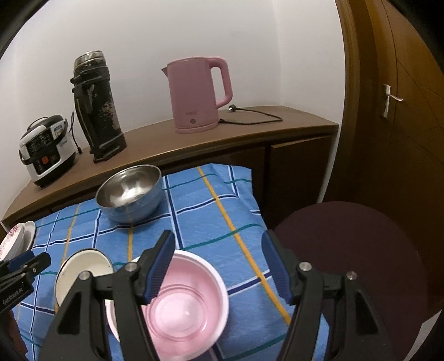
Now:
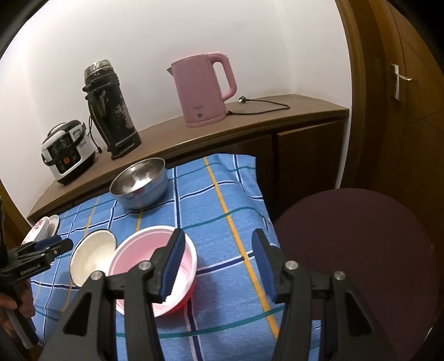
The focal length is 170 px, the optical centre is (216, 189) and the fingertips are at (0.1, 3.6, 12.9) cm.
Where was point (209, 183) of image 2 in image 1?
[209, 196]
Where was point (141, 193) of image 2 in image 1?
[133, 206]
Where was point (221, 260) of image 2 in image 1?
[236, 282]
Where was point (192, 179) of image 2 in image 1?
[188, 191]
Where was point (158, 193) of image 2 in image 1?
[153, 206]
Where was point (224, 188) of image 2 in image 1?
[227, 203]
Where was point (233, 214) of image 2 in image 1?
[241, 232]
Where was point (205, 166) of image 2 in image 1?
[201, 177]
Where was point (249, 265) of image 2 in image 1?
[266, 285]
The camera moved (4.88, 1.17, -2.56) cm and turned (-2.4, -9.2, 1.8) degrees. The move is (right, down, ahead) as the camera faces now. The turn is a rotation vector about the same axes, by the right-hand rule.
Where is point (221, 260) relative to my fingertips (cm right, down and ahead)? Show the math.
Match in image 1: (236, 282)
Lens distortion: noticeable, but triangulation still works here
With the camera's turn undone = (236, 282) rotated by (2.4, 9.2, -1.8) degrees = (267, 275)
Parallax in x = 267 - 221 = 46 px
Pixels from centre = 267 - 216 = 51 px
Depth = (focal length * move right - pixels from centre * move ahead) / parallax = (170 * 4.88 - 51 * (-2.56)) / 46 = (829.6 - (-130.56)) / 46 = 960.16 / 46 = 20.9 cm
Right of the camera ~ 0.6 cm
Down from the camera ~ 9.2 cm
From the fingertips = (right, down, depth) - fingertips = (0.6, 9.2, 20.9) - (0.1, 3.6, 12.9) = (0.5, 5.6, 8.0) cm
Between the fingers? no
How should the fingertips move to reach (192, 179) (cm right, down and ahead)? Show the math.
Match in image 1: (188, 191)
Lens distortion: small
With the camera's turn undone = (188, 191) rotated by (2.4, 9.2, -1.8) degrees = (216, 184)
Parallax in x = 216 - 192 = 24 px
Pixels from centre = 216 - 216 = 0 px
Depth = (focal length * move right - pixels from centre * move ahead) / parallax = (170 * 4.88 - 0 * (-2.56)) / 24 = (829.6 - 0) / 24 = 829.6 / 24 = 34.6 cm
Right of the camera = (x - centre x) * depth / focal length = (192 - 216) * 34.6 / 170 = -4.9 cm
Down from the camera = (y - centre y) * depth / focal length = (179 - 189) * 34.6 / 170 = -2.0 cm
From the fingertips = (right, down, depth) - fingertips = (-4.9, -2.0, 34.6) - (0.1, 3.6, 12.9) = (-5.0, -5.6, 21.7) cm
Between the fingers? no
